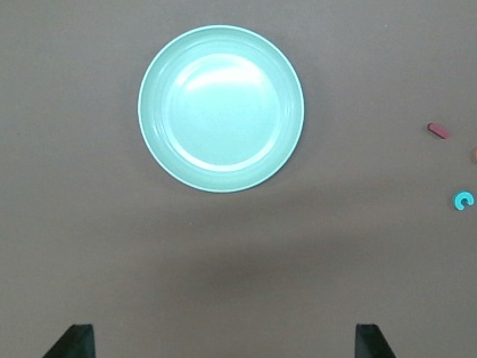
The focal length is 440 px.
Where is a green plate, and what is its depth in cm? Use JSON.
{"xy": [221, 108], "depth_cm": 54.5}
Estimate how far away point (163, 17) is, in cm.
53.4
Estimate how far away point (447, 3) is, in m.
0.536
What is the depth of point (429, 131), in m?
0.556
